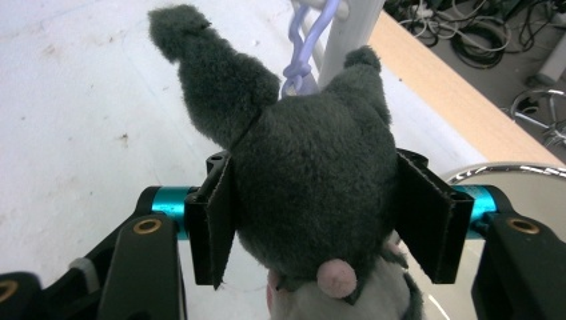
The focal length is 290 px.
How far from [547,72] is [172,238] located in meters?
1.524

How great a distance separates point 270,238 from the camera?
0.245 ft

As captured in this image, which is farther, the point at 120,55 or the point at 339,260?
the point at 120,55

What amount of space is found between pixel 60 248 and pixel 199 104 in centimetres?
19.9

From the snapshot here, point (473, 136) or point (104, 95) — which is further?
point (473, 136)

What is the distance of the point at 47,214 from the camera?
21.2 centimetres

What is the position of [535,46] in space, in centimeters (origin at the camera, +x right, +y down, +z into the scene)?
(106.7, -47.9, 121.5)

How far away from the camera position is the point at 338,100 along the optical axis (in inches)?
3.36

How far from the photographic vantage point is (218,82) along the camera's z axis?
76 millimetres

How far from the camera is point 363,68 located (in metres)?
0.102

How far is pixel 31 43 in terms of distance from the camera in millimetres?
277

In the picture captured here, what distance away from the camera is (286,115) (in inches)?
3.03

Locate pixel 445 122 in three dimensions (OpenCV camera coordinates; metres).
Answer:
(0.153, -0.035, 0.271)

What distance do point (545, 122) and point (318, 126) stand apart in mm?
1346

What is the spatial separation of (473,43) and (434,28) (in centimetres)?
16.3

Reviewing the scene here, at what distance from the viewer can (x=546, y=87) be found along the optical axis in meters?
1.080

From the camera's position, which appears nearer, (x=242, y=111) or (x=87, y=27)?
(x=242, y=111)
